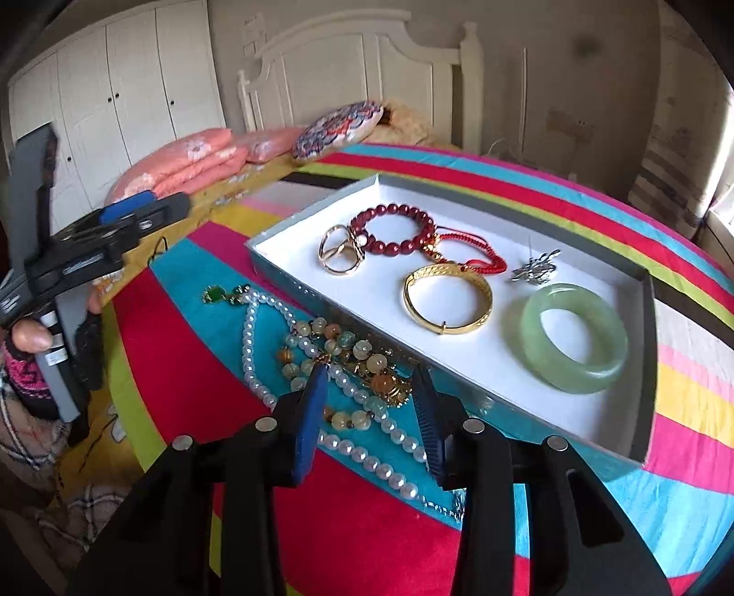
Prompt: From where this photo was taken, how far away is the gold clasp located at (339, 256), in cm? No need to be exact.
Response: It's roughly 23 cm from the lens.

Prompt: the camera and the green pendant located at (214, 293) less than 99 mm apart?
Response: no

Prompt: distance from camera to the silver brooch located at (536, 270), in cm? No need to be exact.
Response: I'd say 18 cm.

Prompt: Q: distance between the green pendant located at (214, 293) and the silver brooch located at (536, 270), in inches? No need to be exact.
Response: Roughly 10 in in a straight line.

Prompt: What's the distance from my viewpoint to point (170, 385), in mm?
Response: About 158 mm.

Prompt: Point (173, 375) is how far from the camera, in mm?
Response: Approximately 164 mm.

